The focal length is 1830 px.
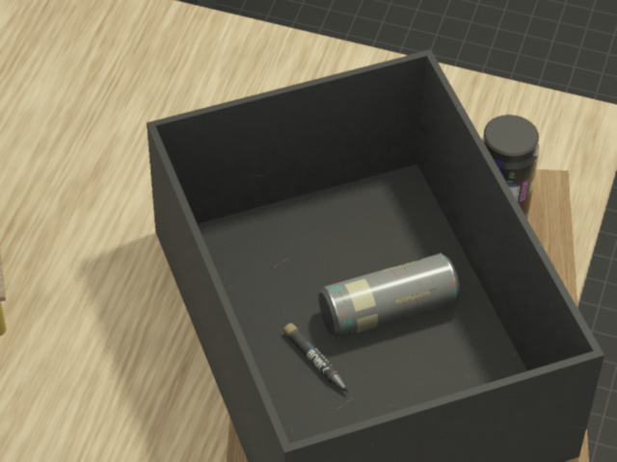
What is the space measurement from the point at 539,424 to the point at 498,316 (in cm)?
19.8

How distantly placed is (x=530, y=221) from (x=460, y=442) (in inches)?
14.29

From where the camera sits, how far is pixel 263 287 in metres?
1.867

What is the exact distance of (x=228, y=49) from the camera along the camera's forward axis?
2.084m

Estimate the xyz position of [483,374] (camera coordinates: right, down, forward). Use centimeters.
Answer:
(17.2, 14.2, 180.3)

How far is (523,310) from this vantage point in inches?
69.70

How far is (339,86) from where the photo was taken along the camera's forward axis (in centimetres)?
183.2

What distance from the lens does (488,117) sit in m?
2.023

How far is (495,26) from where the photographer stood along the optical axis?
123.62 inches

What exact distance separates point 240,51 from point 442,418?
63.8 cm

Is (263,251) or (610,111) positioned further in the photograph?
(610,111)

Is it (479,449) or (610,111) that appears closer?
(479,449)

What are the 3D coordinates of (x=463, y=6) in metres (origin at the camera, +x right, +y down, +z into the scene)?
(0.268, -0.390, 3.170)

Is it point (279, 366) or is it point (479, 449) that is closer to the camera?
point (479, 449)

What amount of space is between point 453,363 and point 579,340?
0.197 metres

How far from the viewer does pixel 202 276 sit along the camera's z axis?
5.596ft

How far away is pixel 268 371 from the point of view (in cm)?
180.2

